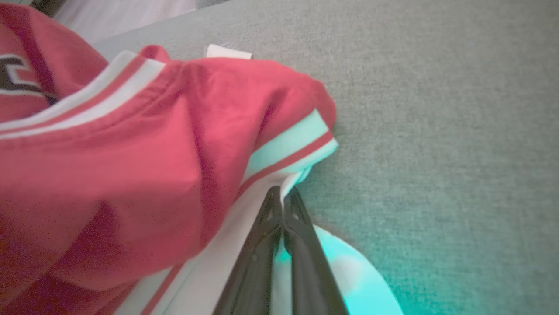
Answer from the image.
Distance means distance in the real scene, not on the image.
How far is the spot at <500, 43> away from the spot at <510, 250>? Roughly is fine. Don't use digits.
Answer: Eleven centimetres.
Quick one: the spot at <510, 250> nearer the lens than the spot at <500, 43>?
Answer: Yes.
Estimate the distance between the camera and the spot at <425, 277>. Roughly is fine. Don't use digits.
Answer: Eight centimetres.
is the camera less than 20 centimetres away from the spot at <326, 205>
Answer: Yes.
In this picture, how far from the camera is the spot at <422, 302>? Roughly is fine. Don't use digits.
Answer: Eight centimetres.
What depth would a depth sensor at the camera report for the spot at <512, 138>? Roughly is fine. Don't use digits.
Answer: Nine centimetres.
